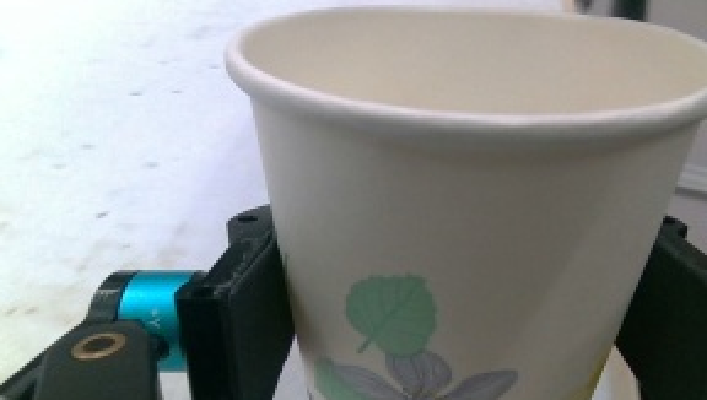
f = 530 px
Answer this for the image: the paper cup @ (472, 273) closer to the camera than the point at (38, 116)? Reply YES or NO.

YES

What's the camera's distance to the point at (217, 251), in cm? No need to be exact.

about 21 cm

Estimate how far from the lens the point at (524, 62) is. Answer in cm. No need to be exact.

about 10 cm

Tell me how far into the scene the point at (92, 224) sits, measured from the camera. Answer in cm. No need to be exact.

about 22 cm

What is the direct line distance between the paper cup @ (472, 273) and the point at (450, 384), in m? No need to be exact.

about 0.02 m

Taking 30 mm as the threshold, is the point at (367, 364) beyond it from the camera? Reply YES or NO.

YES

